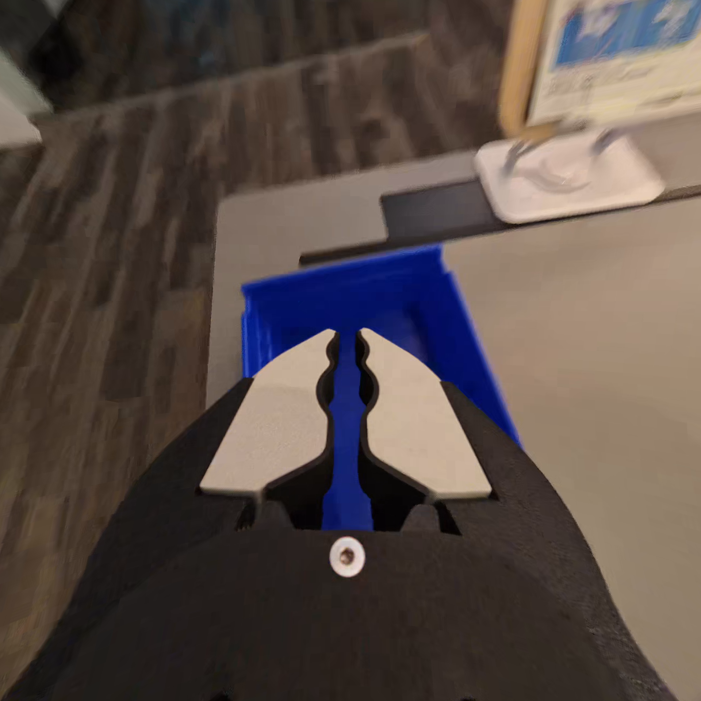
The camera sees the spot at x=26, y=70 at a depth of 2.22 m.
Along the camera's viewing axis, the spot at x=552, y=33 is 0.25 m out.
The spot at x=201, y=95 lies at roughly 2.07 m from the camera.
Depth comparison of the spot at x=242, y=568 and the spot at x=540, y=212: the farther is the spot at x=540, y=212.
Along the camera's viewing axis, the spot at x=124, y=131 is 1.99 m out.
